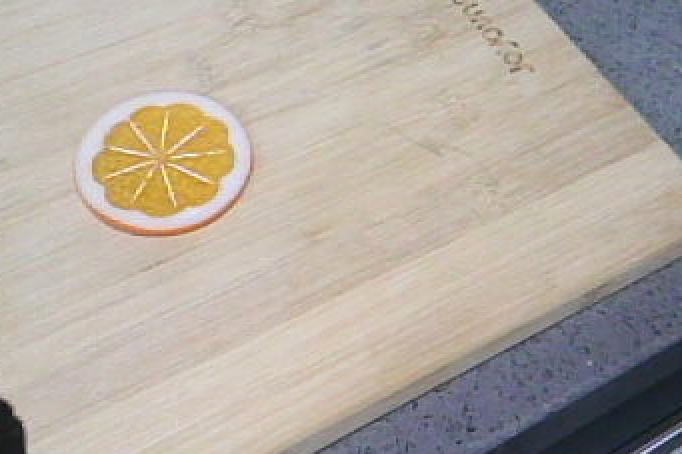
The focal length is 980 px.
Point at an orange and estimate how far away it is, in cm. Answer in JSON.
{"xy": [167, 161], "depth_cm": 32.6}
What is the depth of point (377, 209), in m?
0.324
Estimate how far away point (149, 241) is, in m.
0.312
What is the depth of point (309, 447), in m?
0.284
